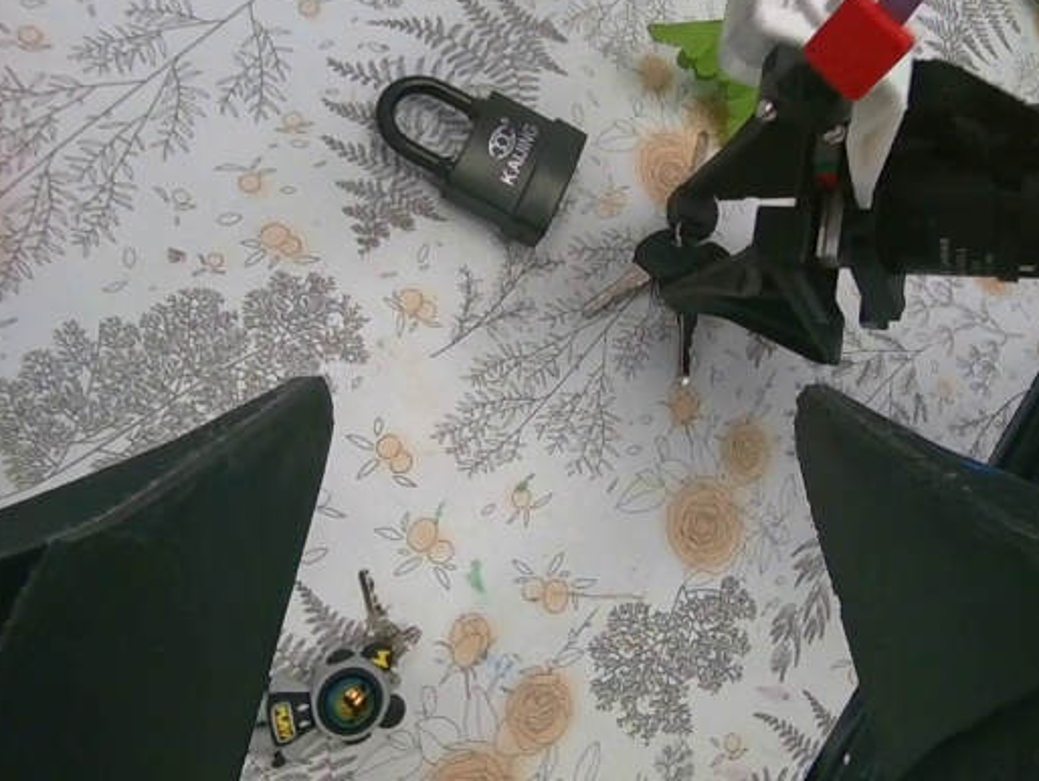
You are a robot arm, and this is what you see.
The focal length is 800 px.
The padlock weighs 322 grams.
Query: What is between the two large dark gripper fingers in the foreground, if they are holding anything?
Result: Nothing, they are open and empty.
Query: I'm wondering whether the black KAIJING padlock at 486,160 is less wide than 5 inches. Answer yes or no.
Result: yes
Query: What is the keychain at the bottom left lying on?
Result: The keychain is lying on the white surface with the floral pattern.
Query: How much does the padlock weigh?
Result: The padlock weighs 322 grams.
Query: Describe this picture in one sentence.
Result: A padlock, keys and a grey and black keychain lie on a white surface with a floral pattern, with two dark gripper fingers in the foreground and another black gripper at the upper right.
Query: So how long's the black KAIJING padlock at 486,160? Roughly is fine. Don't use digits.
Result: three inches
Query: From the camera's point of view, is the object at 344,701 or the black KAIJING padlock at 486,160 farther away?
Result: the black KAIJING padlock
